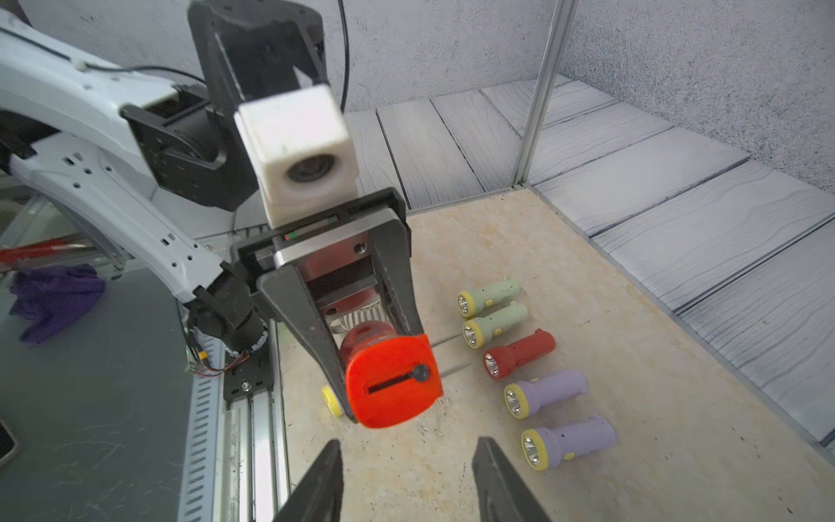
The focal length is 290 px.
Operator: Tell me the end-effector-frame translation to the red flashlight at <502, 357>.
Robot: 137 millimetres right / 218 millimetres down / 293 millimetres forward
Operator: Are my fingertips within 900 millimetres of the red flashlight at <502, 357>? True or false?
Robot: true
